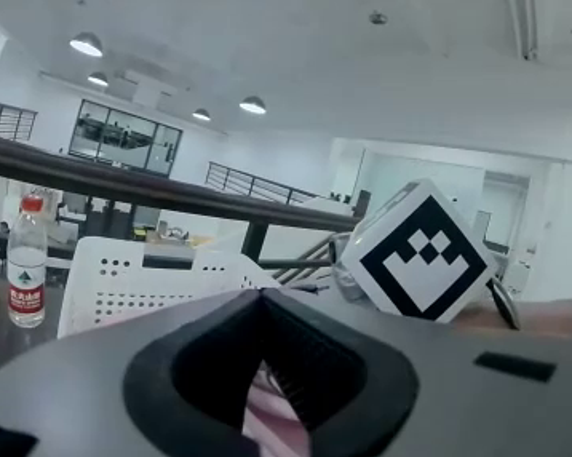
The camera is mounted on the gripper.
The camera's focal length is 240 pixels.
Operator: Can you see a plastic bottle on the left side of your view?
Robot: Yes, there is a clear plastic bottle on the left.
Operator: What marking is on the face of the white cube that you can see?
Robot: It has a black-and-white square marker pattern, like a fiducial tag.
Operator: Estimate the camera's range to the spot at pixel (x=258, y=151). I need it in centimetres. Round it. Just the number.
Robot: 543
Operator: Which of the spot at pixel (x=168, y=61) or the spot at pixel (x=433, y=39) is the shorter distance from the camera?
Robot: spot at pixel (x=433, y=39)
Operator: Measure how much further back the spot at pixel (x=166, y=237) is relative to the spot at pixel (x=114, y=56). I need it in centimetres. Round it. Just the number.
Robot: 236
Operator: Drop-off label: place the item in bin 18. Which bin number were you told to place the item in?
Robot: The item should go in bin 18.
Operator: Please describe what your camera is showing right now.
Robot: I see a tilted view of a bright indoor space with hanging lamps and dark railings, with a bottle, a perforated white basket and a marker cube beyond my dark gripper.
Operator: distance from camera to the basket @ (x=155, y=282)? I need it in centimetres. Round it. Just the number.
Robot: 33
